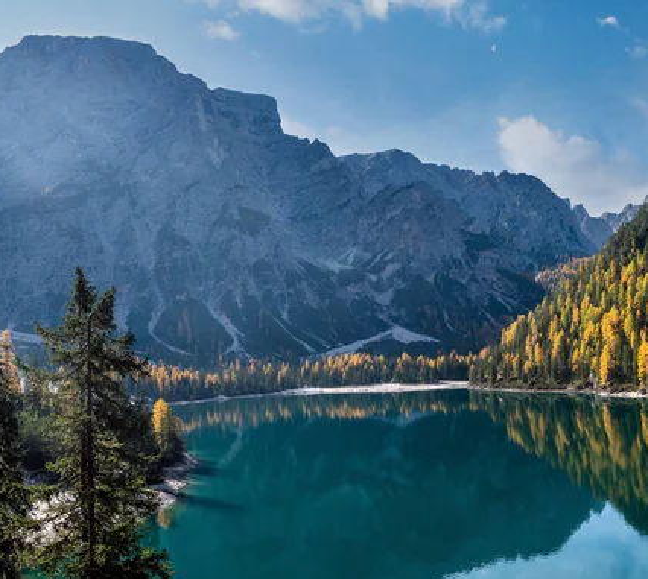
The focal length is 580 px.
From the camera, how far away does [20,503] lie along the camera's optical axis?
1842cm

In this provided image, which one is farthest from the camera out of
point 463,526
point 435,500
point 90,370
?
point 435,500

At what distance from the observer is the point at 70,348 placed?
19.4 meters

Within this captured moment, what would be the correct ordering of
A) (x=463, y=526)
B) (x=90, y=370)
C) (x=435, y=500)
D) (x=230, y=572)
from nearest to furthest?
(x=90, y=370) < (x=230, y=572) < (x=463, y=526) < (x=435, y=500)

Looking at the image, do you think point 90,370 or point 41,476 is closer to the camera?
point 90,370

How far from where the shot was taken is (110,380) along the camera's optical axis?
766 inches

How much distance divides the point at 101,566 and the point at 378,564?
4313 centimetres

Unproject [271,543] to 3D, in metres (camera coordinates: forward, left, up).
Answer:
(64.43, 5.38, -27.25)

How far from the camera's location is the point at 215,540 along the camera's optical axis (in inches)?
2550

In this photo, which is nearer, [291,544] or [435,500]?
[291,544]

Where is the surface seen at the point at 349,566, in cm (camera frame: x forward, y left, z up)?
(5569, -256, -2594)

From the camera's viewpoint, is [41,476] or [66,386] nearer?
[66,386]

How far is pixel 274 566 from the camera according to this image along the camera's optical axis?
56.9m

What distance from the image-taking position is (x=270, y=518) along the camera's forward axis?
244ft

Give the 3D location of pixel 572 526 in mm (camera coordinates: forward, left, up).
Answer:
(60445, -26484, -25137)

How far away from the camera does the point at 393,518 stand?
7178 centimetres

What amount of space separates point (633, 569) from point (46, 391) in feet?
159

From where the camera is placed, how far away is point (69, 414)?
18.8 metres

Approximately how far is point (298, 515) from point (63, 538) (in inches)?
2427

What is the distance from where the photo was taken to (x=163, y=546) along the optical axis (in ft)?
202

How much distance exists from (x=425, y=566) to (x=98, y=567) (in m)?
43.0

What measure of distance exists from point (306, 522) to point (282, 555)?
13.4 m

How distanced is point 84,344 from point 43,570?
665 centimetres
